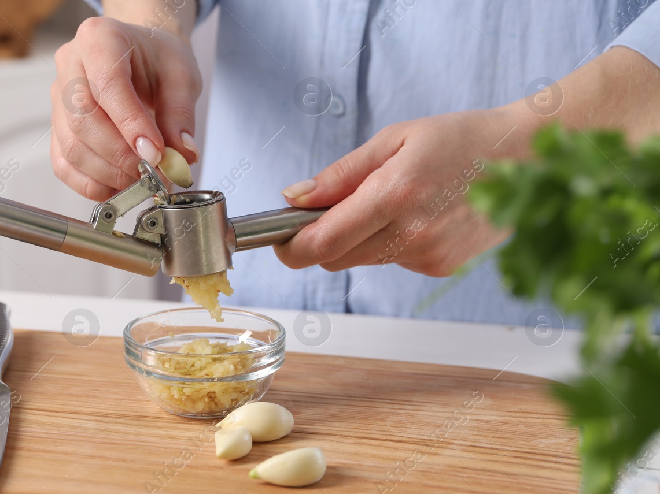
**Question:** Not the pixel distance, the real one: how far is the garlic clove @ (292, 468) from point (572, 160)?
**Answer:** Estimated: 26.5 cm.

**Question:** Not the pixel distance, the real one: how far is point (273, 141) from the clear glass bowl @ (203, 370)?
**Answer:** Estimated: 27.1 cm.

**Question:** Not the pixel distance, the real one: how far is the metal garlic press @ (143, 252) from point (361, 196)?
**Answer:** Estimated: 12.6 cm.

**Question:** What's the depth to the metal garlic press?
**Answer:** 71.1 cm or so.

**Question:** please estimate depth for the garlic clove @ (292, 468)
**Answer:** The depth is 64.4 cm.

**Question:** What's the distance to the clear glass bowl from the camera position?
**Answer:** I'd say 71.6 cm.

